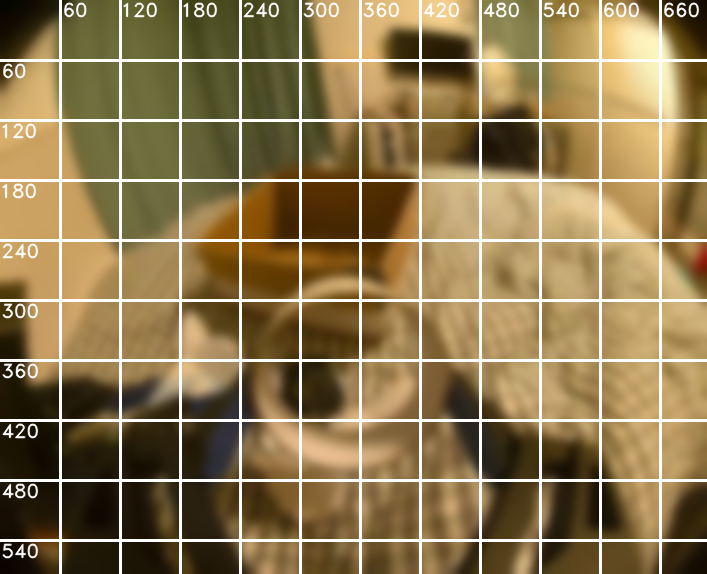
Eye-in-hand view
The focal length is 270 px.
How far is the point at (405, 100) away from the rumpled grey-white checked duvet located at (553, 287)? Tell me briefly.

Looks like 1.878 metres.

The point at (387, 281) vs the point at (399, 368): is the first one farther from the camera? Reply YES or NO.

NO

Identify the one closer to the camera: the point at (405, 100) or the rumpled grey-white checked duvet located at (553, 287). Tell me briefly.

the rumpled grey-white checked duvet located at (553, 287)

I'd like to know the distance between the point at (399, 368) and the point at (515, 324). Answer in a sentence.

It comes to 0.131 metres.

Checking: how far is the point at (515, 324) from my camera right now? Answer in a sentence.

That's 0.248 metres.

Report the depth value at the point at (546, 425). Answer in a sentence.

It's roughly 0.164 metres from the lens.

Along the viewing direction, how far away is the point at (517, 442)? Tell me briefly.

Maybe 0.061 metres.

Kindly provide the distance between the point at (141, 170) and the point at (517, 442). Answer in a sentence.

The distance is about 1.449 metres.

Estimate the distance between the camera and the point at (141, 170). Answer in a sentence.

I'd say 0.872 metres.

